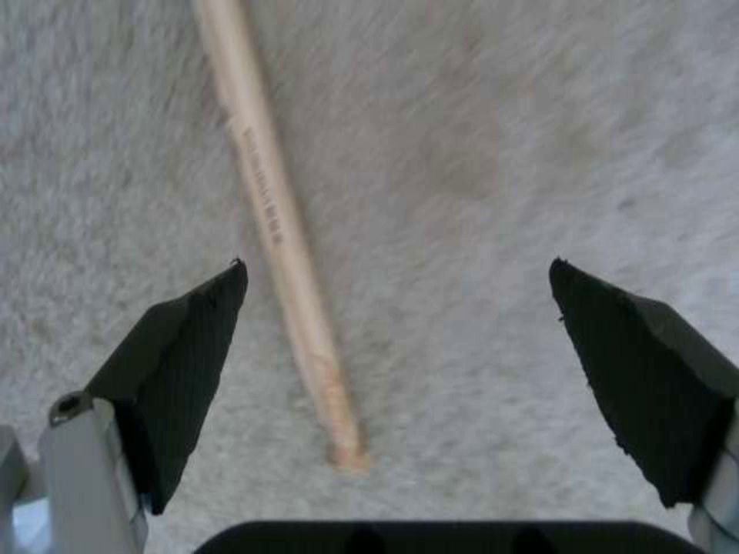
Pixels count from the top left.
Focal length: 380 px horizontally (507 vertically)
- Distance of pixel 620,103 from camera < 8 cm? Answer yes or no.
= No
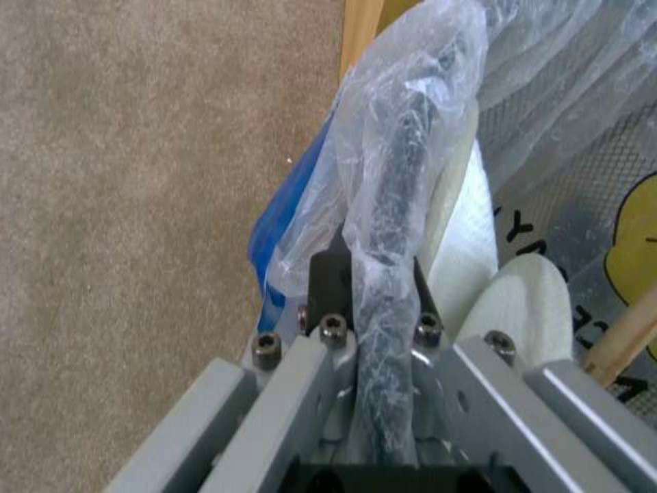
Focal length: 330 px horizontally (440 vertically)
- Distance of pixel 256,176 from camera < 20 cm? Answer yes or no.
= No
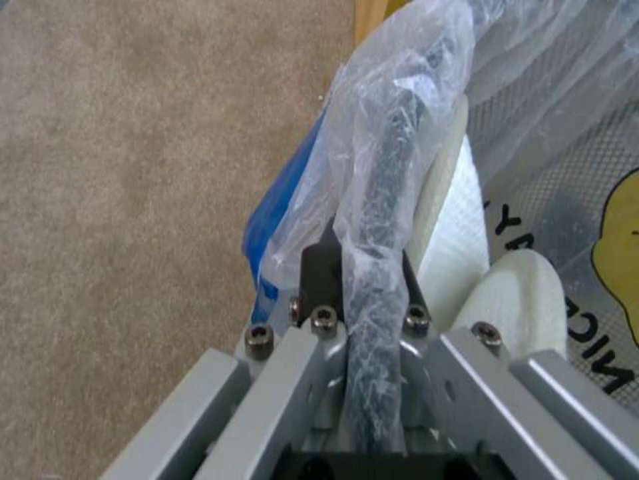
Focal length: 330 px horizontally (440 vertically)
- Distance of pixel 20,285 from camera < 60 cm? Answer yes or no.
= Yes
